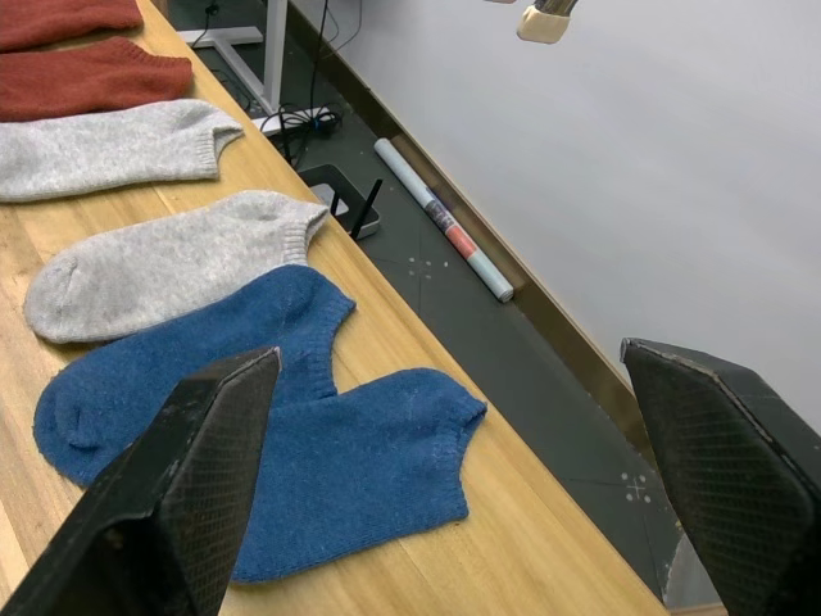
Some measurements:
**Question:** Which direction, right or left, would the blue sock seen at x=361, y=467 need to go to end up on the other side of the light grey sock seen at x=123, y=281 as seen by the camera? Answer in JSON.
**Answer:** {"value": "left"}

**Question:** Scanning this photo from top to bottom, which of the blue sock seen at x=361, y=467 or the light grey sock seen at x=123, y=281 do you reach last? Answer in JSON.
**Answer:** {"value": "the blue sock"}

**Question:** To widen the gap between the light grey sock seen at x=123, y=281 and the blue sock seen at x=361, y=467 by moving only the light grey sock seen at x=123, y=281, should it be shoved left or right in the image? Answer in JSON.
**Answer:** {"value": "left"}

